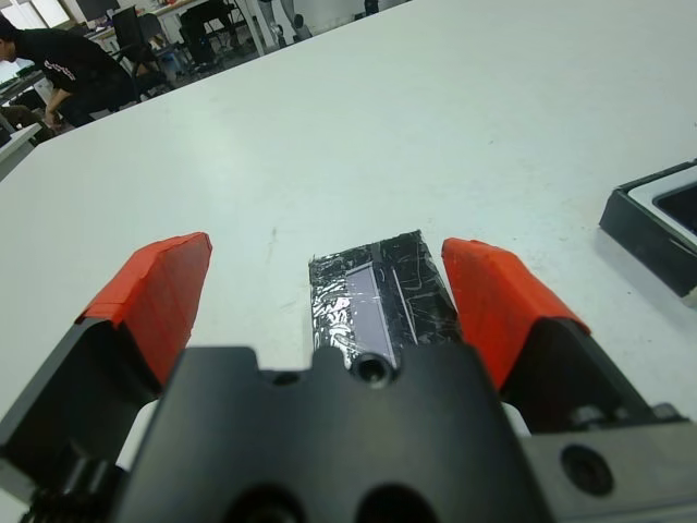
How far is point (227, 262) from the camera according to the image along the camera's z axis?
0.705 feet

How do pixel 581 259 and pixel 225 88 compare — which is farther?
pixel 225 88

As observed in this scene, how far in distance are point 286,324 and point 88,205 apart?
31.2 centimetres

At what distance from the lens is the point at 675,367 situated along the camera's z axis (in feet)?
0.350

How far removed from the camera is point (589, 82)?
0.764 ft

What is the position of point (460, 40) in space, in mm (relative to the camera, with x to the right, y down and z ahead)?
(146, -256, 356)

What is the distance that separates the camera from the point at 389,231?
0.190 m

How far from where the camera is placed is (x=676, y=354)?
10.9cm

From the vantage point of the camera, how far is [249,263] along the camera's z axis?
20.7 cm

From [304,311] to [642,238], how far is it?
14.9cm

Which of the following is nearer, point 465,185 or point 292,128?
point 465,185

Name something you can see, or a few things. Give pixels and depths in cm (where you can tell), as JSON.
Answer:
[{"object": "lid", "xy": [377, 289], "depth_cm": 13.3}, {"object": "box", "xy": [653, 224], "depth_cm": 12.2}, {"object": "person", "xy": [53, 65]}]

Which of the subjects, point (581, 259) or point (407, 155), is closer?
point (581, 259)

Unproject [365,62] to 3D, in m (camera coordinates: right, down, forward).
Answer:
(0.046, -0.257, 0.397)

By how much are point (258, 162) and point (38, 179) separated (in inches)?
15.91

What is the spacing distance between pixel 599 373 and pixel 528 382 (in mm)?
19

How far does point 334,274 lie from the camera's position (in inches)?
5.79

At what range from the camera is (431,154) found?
0.230 metres
